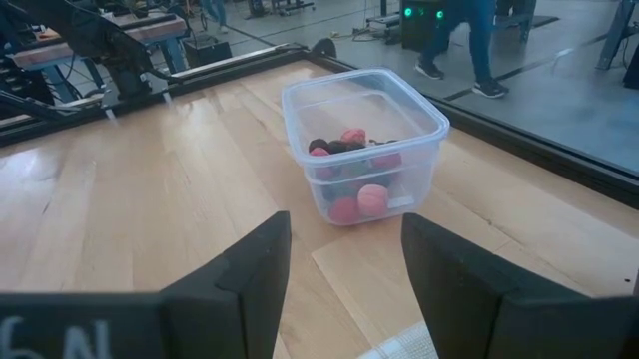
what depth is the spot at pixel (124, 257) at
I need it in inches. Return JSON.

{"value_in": 11.7}

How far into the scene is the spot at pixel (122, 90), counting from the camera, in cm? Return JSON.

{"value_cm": 62.5}

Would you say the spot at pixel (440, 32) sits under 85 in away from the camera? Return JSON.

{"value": false}

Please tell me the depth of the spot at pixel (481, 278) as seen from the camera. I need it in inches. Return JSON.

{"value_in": 2.5}

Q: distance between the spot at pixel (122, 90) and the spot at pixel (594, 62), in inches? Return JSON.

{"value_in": 138.6}

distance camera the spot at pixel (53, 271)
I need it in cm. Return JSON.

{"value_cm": 29.5}

